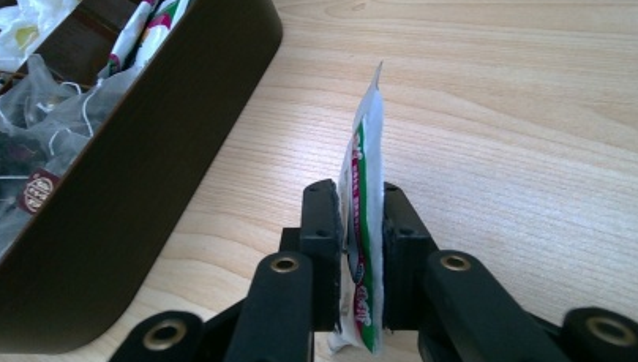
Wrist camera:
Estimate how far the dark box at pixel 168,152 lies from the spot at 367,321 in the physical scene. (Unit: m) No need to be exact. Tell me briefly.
Between the spot at 367,321 and the dark box at pixel 168,152, the distance is 0.13 m.

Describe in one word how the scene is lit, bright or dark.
Bright

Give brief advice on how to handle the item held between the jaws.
Grip gently to avoid tearing it

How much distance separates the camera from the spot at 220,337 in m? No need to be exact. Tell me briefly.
From the lens, the spot at 220,337 is about 0.06 m away.

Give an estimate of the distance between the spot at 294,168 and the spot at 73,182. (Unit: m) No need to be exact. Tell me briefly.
The spot at 294,168 and the spot at 73,182 sit about 0.10 m from each other.

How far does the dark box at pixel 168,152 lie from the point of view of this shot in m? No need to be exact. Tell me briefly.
The range from the camera to the dark box at pixel 168,152 is 0.17 m.

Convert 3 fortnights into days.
42 days

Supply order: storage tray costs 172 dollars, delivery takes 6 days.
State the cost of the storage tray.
The storage tray costs 172 dollars.

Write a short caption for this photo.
Robot gripper holding a slim packet

